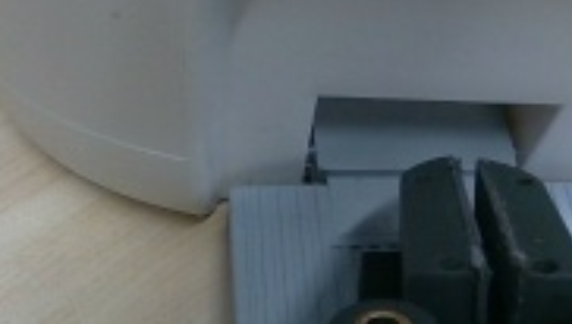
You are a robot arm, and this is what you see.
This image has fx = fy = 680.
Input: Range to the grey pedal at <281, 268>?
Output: about 9.5 cm
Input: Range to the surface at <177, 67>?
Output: about 8.9 cm
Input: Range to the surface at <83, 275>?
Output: about 11.9 cm
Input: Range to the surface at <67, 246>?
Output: about 12.2 cm
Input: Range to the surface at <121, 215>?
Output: about 12.6 cm
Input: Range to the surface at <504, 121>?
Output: about 11.8 cm
